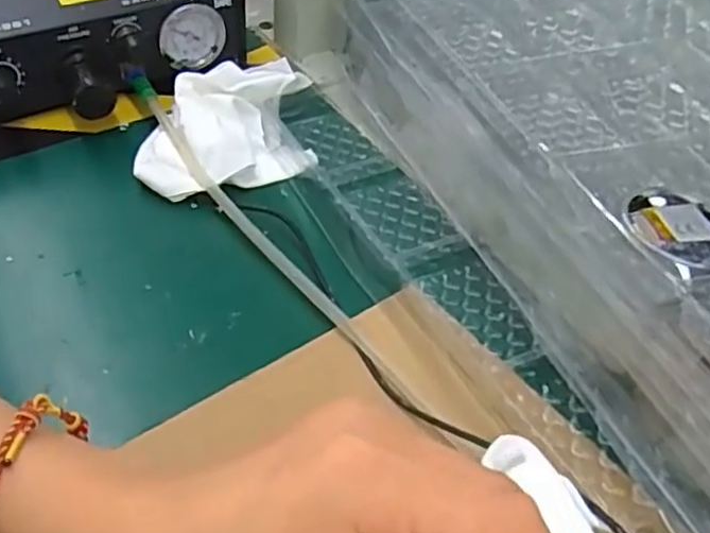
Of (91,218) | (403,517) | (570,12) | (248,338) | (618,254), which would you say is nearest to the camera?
(403,517)

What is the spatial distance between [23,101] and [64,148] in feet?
0.143

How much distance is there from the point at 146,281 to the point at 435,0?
229 mm

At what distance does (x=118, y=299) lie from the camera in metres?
0.340

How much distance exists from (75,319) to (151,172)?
0.098 m

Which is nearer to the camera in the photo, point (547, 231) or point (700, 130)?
point (547, 231)

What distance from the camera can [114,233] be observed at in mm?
366

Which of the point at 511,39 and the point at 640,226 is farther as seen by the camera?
the point at 511,39

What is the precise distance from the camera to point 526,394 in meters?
0.318

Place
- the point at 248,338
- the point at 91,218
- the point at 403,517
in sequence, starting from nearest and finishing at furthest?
the point at 403,517
the point at 248,338
the point at 91,218

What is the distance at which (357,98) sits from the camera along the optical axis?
1.493ft

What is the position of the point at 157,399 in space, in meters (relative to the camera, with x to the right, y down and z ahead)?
(-0.088, 0.059, 0.308)

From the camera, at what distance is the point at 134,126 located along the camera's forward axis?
434 mm

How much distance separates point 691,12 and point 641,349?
0.250 m

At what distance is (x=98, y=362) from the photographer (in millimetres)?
315

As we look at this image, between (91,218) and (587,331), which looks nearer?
(587,331)

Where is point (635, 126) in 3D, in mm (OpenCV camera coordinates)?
(126, -66, 352)

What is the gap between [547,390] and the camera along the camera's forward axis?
12.69 inches

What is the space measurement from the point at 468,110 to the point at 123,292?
19.2 cm

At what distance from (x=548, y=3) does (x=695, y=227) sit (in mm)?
190

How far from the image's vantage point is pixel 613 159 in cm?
33.1

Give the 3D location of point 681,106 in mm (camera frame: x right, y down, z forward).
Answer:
(152, -77, 367)

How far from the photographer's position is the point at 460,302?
351 mm
